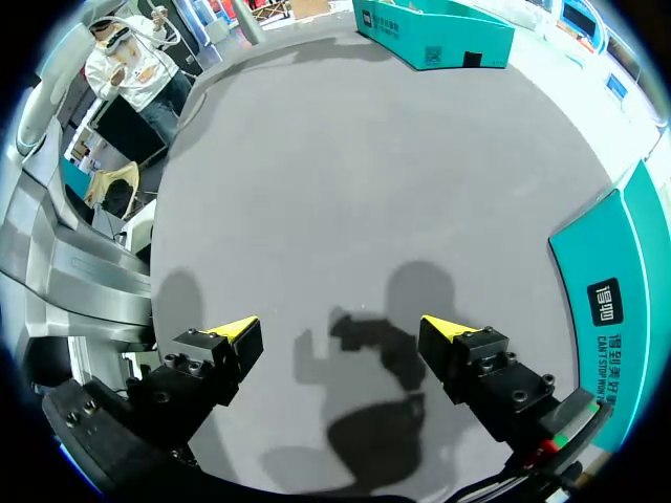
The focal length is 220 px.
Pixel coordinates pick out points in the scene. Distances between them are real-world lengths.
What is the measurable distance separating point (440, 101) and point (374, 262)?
1.009 feet

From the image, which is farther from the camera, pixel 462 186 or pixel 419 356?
pixel 462 186

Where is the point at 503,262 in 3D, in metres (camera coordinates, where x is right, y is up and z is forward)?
(0.191, -0.025, 0.208)

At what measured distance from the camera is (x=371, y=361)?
20.3 cm

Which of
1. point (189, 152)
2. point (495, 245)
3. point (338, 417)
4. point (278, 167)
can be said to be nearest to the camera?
point (338, 417)

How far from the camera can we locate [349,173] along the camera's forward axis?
281 mm

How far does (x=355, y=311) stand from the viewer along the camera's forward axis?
8.81 inches

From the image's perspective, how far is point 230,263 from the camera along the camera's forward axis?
0.885 feet

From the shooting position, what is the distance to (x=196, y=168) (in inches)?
13.96

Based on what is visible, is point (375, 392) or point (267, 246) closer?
point (375, 392)

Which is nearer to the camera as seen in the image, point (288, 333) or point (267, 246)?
point (288, 333)

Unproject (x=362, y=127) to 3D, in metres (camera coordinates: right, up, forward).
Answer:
(0.033, 0.172, 0.306)

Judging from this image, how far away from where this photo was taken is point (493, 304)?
19.6cm

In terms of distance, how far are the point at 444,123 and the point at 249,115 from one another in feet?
1.204

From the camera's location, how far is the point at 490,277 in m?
0.206

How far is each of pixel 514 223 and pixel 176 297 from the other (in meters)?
0.490

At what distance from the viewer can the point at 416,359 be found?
0.195 metres

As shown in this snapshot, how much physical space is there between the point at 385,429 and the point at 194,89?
3.403 ft

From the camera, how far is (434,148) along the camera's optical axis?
272mm

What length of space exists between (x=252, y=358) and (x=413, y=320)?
17.0 centimetres

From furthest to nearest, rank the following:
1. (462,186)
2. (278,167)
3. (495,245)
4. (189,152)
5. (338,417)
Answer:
1. (189,152)
2. (278,167)
3. (462,186)
4. (495,245)
5. (338,417)

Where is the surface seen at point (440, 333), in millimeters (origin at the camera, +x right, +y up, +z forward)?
(49, -45, 93)

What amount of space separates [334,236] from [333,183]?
2.84 inches
